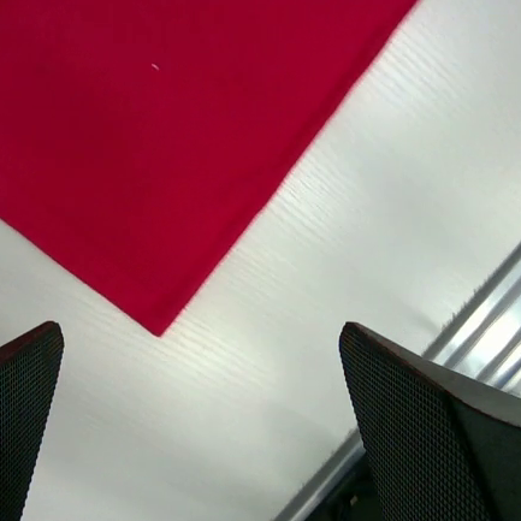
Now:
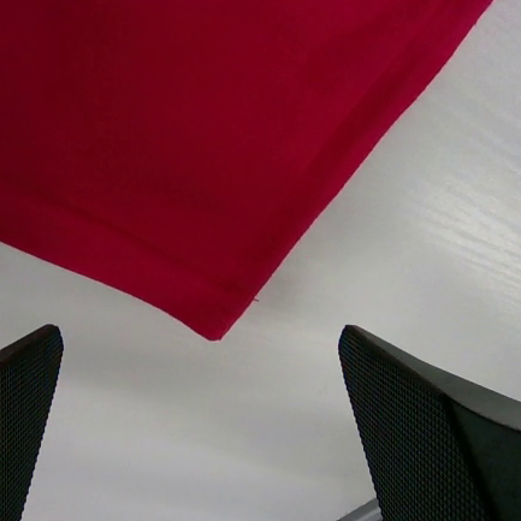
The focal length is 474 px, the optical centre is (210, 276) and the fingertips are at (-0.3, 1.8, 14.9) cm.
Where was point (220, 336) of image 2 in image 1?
[163, 333]
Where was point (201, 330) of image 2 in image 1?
[152, 326]
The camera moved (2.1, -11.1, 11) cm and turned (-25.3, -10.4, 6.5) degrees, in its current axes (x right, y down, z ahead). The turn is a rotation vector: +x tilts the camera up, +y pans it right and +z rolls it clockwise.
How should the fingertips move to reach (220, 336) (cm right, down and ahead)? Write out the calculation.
Same point in image 1: (163, 333)
Lens distortion: small
With the camera's turn undone = (163, 333) rotated by (25.3, 10.4, -6.5) degrees = (245, 118)
Parallax in y = 118 − 336 = -218 px
Pixels from centre = 118 − 276 = -158 px
Depth = (focal length × move down − pixels from centre × move ahead) ÷ parallax = (474 × (-11.1) − (-158) × 11) ÷ (-218) = (-5261.4 − (-1738)) ÷ (-218) = -3523.4 ÷ (-218) = 16.2 cm
Right of the camera = (x − centre x) × depth ÷ focal length = (220 − 210) × 16.2 ÷ 474 = 0.3 cm
Down from the camera = (y − centre y) × depth ÷ focal length = (336 − 276) × 16.2 ÷ 474 = 2.1 cm
From the fingertips = (right, down, depth) − fingertips = (0.3, 2.1, 16.2) − (-0.3, 1.8, 14.9) = (0.6, 0.3, 1.3) cm
Between the fingers? maybe
